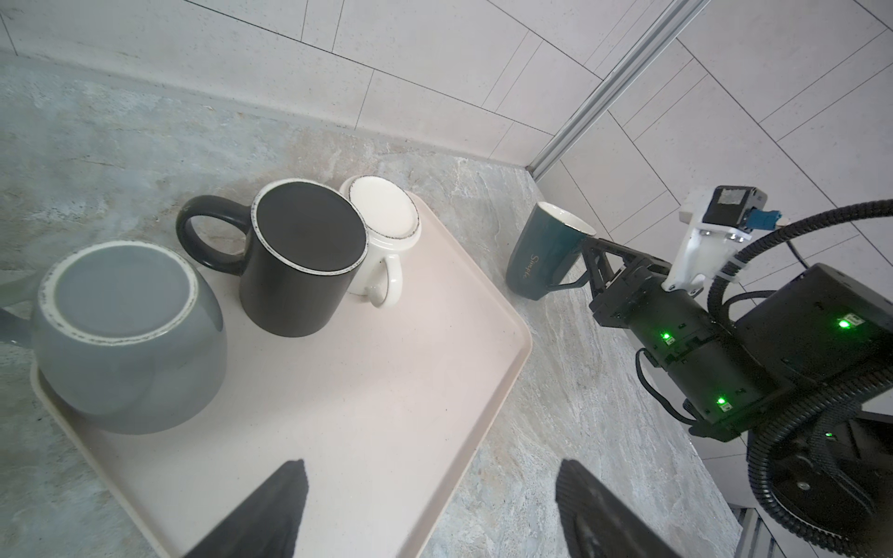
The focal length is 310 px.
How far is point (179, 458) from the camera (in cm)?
20.1
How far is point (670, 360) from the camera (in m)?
0.265
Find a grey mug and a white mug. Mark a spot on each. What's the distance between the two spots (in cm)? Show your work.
Grey mug: pixel (125, 334), depth: about 13.5 cm
White mug: pixel (389, 212), depth: about 28.5 cm
Difference across the image: about 12.7 cm
Depth difference = 28.5 - 13.5 = 15.0 cm
Distance = sqrt(difference across the image^2 + depth difference^2) = sqrt(12.7^2 + 15.0^2) = 19.7 cm
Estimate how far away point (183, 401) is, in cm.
18.3
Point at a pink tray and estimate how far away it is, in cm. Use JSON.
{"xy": [376, 398], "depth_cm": 28.6}
